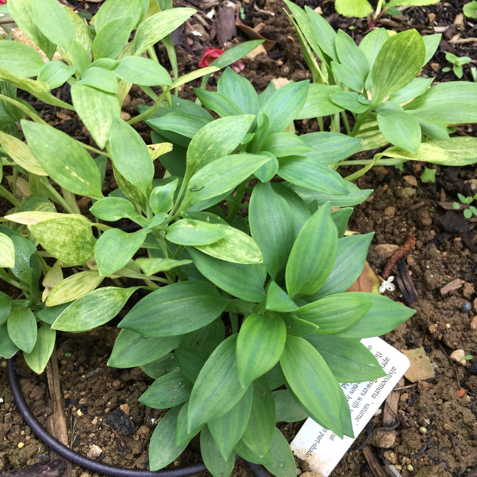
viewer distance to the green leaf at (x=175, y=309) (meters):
0.388
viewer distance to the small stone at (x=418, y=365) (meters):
0.515
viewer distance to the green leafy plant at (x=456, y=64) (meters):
0.664
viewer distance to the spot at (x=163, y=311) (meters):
0.386
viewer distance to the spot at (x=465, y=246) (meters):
0.573
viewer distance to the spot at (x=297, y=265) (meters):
0.378
